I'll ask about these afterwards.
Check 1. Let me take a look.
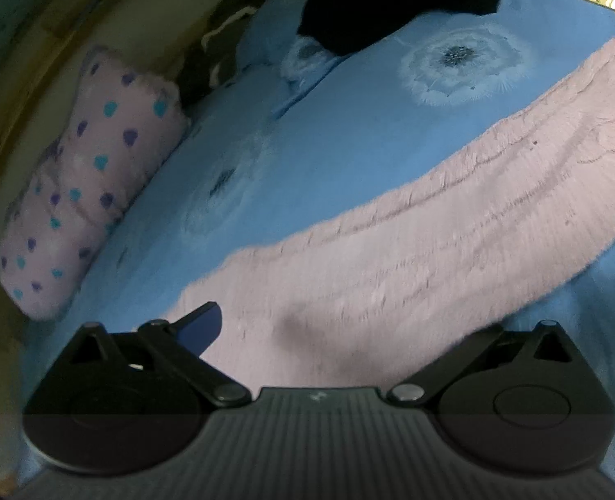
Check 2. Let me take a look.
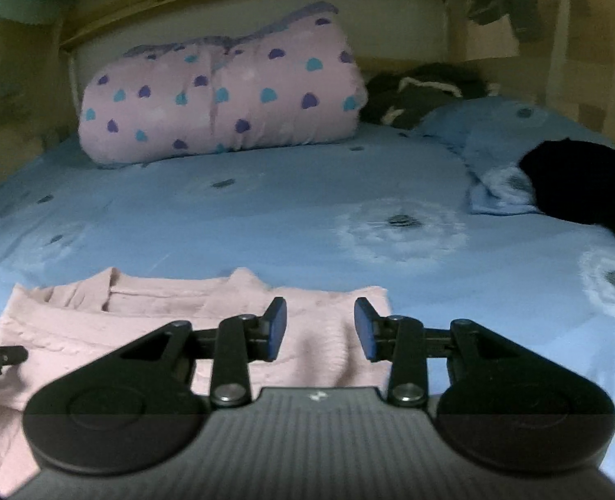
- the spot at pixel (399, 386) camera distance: 6 cm
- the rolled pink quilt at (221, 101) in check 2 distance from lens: 68 cm
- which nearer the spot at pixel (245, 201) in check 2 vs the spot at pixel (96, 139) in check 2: the spot at pixel (245, 201) in check 2
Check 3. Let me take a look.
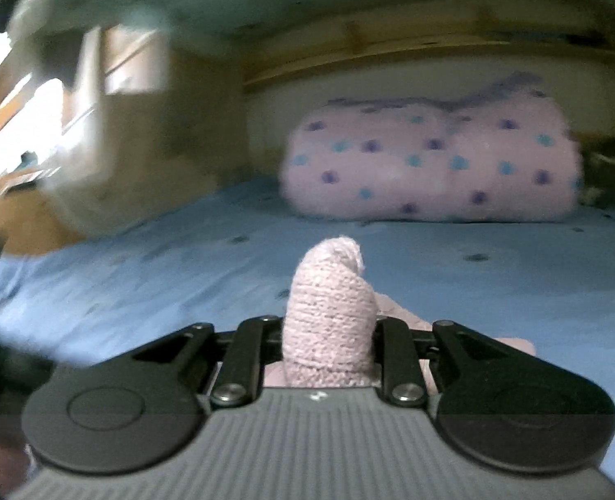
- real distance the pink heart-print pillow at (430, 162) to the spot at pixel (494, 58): 78 cm
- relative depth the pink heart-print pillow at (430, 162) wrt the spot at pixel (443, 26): -22 cm
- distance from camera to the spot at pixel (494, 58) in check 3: 91 cm
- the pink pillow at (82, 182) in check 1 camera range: 62 cm
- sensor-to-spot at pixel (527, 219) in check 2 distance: 37 cm
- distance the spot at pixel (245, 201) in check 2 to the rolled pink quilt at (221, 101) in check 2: 36 cm
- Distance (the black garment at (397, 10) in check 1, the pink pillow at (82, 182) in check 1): 79 cm
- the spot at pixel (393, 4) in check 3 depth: 95 cm
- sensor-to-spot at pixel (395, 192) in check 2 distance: 48 cm
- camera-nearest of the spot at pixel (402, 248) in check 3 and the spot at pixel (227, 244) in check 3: the spot at pixel (402, 248) in check 3
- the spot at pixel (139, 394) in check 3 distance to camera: 5 cm
